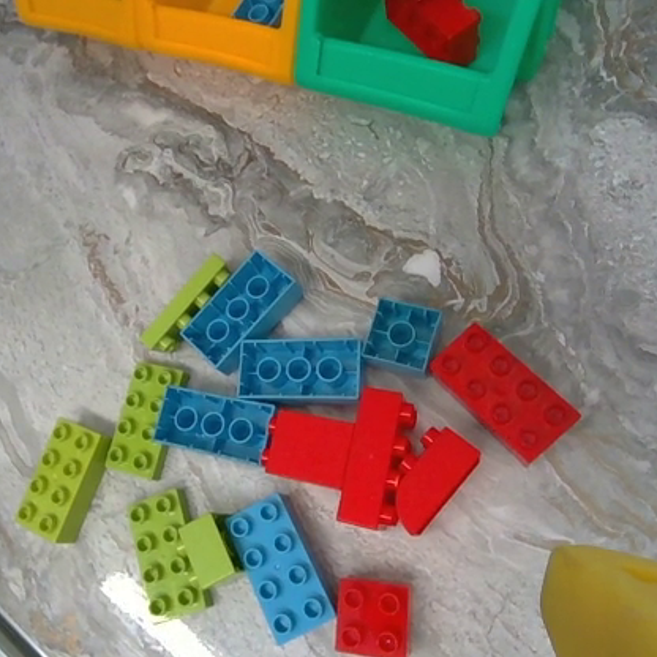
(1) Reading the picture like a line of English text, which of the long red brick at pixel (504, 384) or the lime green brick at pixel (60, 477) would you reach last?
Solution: the long red brick
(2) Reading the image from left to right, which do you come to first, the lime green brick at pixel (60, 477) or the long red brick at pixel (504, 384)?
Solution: the lime green brick
